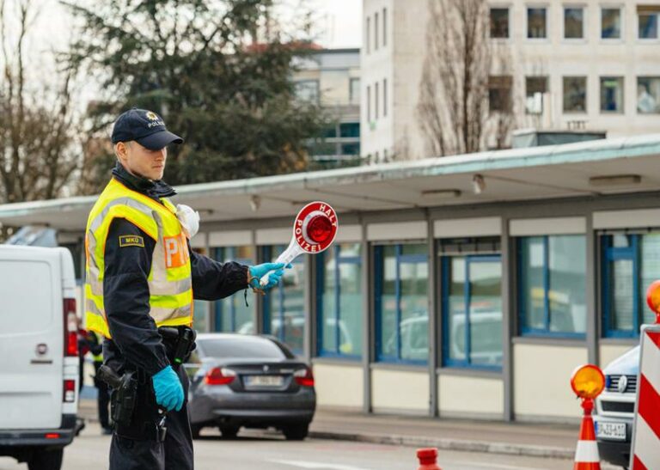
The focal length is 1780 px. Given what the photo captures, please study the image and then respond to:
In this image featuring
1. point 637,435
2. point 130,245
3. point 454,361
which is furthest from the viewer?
point 454,361

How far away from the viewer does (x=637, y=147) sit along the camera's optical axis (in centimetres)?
1833

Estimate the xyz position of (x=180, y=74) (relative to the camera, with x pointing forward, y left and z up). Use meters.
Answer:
(48.91, 4.11, 4.40)

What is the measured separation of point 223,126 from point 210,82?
1887 millimetres

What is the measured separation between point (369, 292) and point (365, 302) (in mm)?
159

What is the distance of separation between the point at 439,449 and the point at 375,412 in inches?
305

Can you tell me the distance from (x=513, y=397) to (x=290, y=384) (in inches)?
144

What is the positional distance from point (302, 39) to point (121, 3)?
503 centimetres

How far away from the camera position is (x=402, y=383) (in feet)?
88.9

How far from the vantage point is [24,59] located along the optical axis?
5172cm

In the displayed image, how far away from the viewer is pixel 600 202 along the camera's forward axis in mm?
22484

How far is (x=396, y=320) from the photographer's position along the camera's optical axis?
2772 centimetres

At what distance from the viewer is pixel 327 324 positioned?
29938 millimetres

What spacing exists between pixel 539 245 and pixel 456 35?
108 ft

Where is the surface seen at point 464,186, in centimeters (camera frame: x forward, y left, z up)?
(2356, -178, 64)

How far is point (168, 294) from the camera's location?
684 centimetres

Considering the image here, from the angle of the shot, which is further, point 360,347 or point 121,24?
point 121,24

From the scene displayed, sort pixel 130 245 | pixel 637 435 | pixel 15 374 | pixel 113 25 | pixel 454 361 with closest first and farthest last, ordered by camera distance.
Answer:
1. pixel 130 245
2. pixel 637 435
3. pixel 15 374
4. pixel 454 361
5. pixel 113 25

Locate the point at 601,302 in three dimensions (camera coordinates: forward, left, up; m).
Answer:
(22.86, -3.47, -0.87)

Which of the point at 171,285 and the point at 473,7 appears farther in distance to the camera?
the point at 473,7

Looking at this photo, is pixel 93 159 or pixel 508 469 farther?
pixel 93 159

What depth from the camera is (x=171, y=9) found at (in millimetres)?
48562

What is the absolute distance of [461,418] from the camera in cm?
2533
